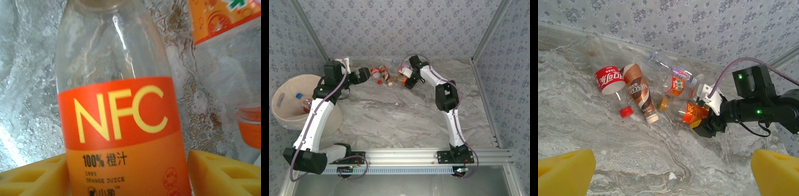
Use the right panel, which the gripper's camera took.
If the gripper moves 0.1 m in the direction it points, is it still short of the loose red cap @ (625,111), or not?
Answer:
yes
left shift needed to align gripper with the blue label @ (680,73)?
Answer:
no
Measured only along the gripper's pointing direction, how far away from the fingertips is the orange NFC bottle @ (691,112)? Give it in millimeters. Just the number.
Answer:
323
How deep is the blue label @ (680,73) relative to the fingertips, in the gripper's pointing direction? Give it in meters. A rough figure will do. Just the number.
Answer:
0.43
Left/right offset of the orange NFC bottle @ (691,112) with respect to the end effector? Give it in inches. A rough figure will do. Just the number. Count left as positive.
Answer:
-2
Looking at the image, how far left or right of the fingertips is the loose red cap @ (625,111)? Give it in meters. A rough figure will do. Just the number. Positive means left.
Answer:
0.11
